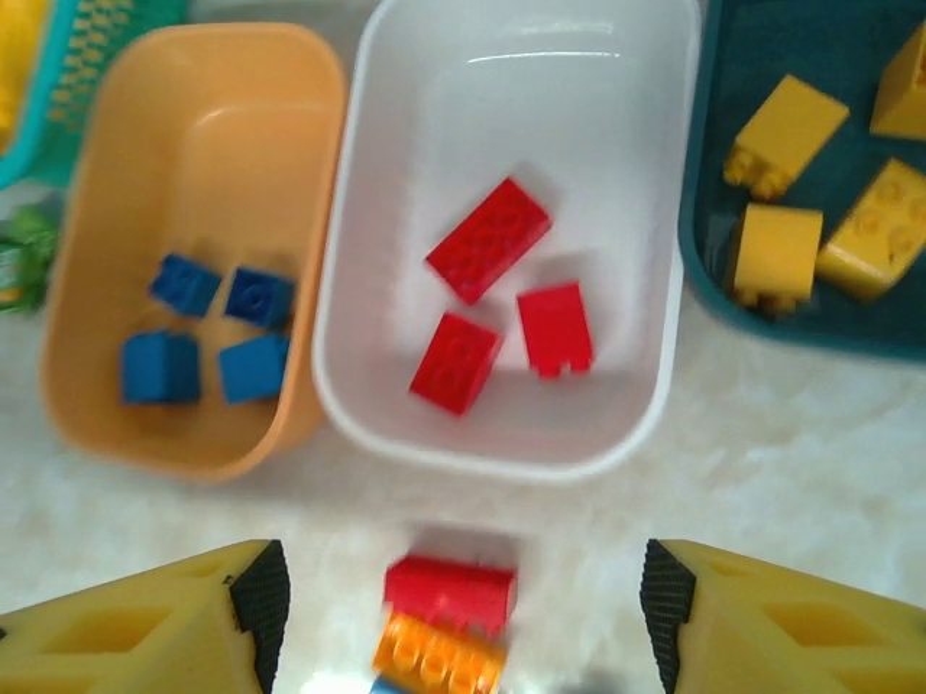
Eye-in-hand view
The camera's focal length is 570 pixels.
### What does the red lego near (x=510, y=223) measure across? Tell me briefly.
Around 35 mm across.

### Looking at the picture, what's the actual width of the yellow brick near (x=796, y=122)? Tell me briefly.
I'd put it at 33 mm.

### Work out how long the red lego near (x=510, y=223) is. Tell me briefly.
It measures roughly 62 mm.

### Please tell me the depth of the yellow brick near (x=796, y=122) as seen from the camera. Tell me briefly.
It's roughly 255 mm from the lens.

